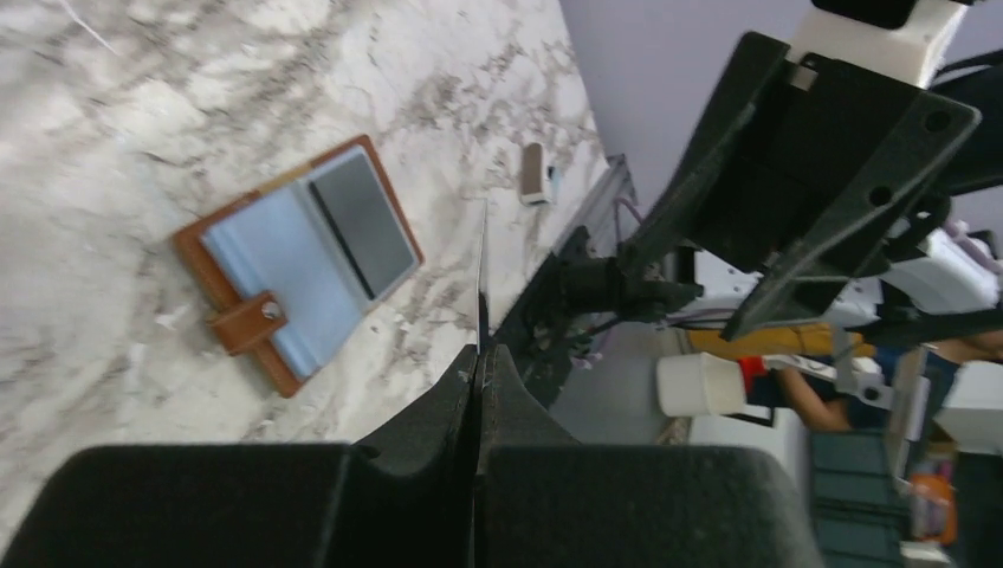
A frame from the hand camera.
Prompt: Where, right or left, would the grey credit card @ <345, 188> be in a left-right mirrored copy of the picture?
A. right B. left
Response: A

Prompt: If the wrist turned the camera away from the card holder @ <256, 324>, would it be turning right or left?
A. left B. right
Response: B

